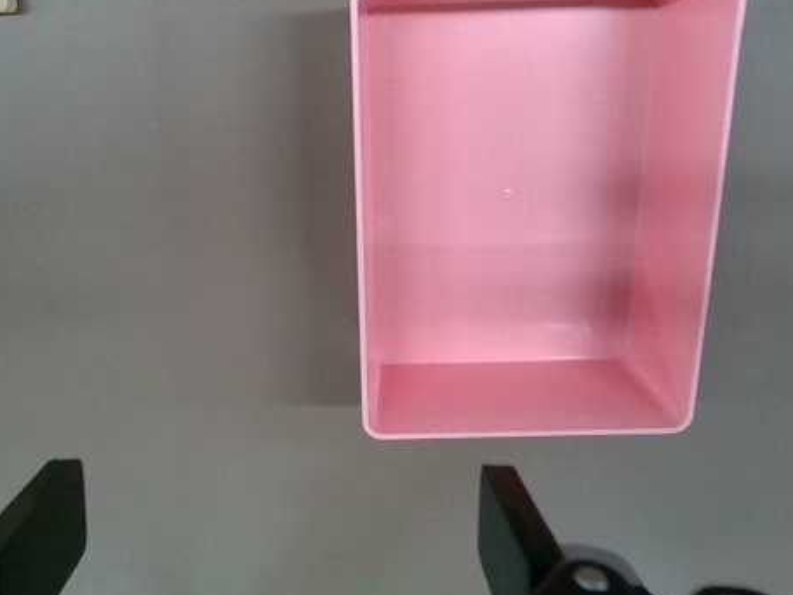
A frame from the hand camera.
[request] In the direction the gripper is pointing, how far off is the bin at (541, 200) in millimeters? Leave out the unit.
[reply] 390
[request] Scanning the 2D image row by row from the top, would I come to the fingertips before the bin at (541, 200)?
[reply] no
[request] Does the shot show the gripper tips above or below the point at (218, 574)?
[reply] above
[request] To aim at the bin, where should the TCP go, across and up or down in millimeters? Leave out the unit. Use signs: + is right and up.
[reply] [185, 40]
